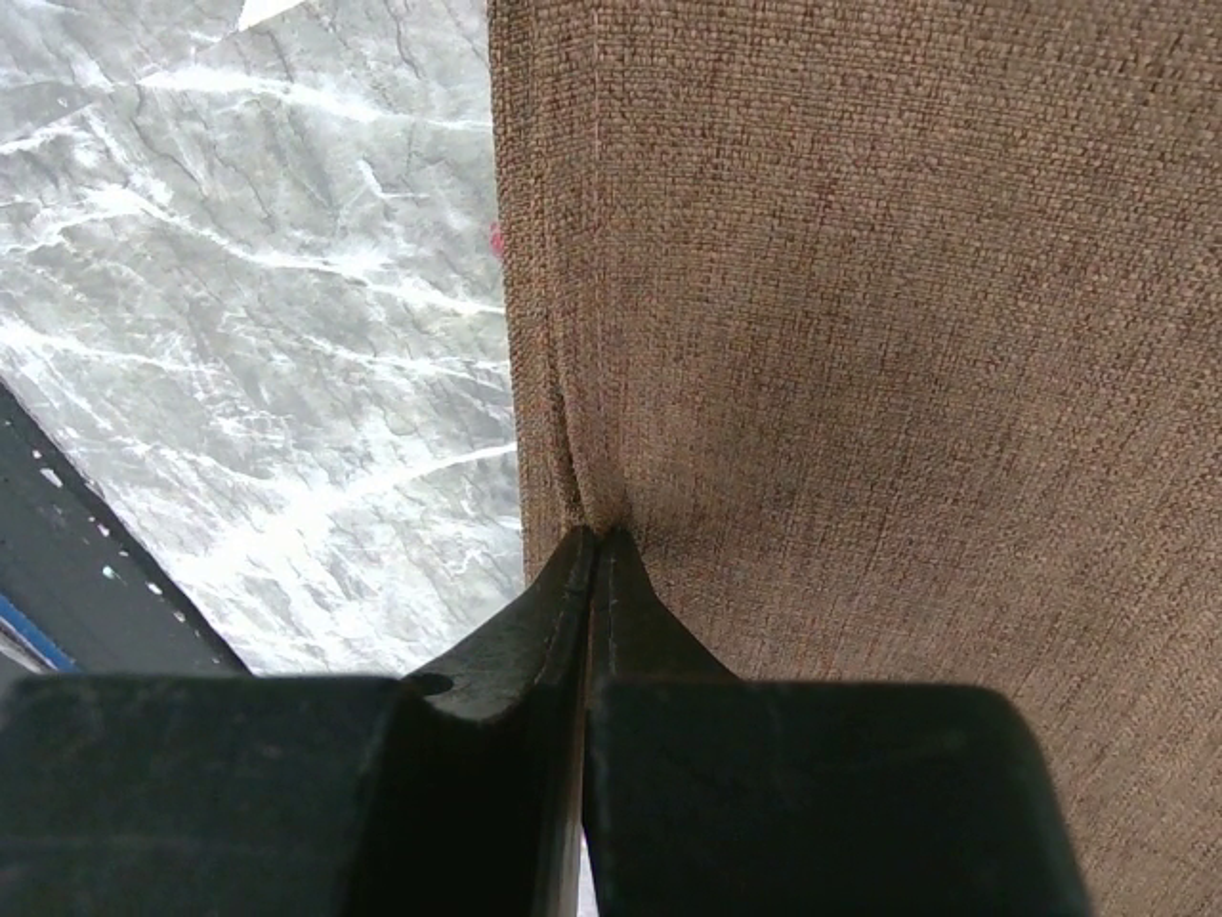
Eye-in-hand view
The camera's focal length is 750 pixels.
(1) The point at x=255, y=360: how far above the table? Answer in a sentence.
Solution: Its height is 0.0 cm.
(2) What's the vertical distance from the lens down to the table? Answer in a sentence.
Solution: It's 11.2 cm up.
